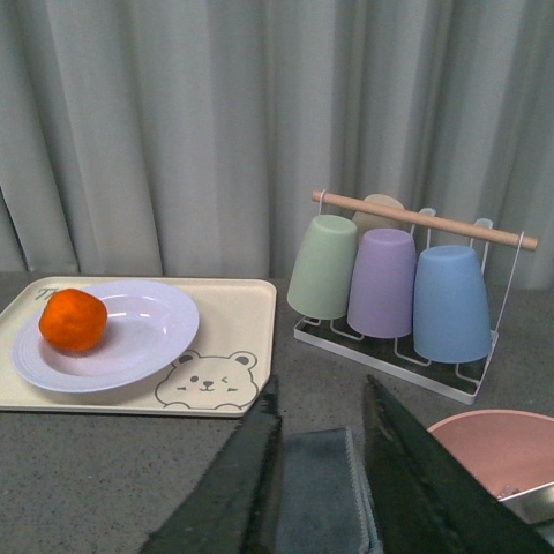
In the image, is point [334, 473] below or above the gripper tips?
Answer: Below
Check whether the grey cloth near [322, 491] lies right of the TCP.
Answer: Yes
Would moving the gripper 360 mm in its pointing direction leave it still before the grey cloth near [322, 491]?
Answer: No
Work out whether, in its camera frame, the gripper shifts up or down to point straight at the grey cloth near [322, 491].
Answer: Down
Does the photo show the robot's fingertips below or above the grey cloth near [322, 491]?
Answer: Above
